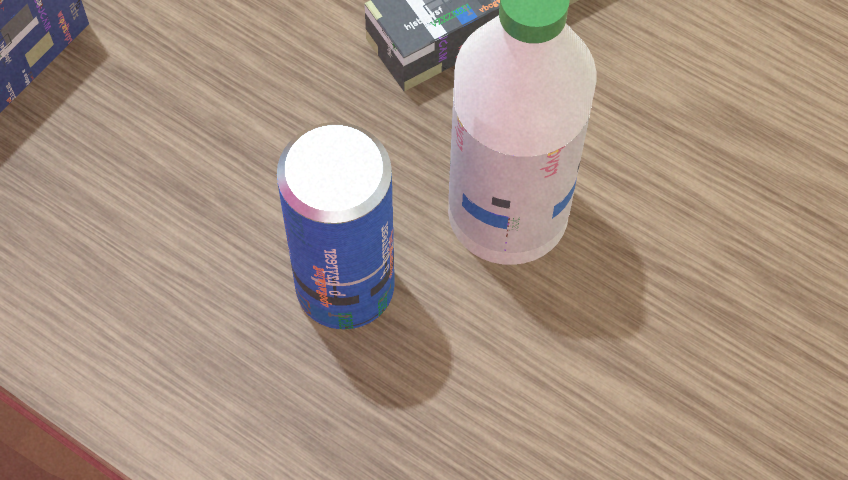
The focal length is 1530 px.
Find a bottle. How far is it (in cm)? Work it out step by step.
Pixel: (518, 131)
Opposite edges: (452, 128), (585, 134)
Size in the image = √((585 - 452)² + (134 - 128)²) = 133 px
Real size ≈ 6.4 cm
Distance from the camera = focal length · real size / size in the image = 1530 · 6.4 / 133 = 73.6 cm
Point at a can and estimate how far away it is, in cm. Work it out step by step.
Pixel: (339, 223)
Opposite edges: (285, 227), (392, 224)
Size in the image = √((392 - 285)² + (227 - 224)²) = 107 px
Real size ≈ 5.1 cm
Distance from the camera = focal length · real size / size in the image = 1530 · 5.1 / 107 = 72.9 cm
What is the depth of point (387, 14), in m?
0.854
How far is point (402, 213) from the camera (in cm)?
84.1
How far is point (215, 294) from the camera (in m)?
0.819
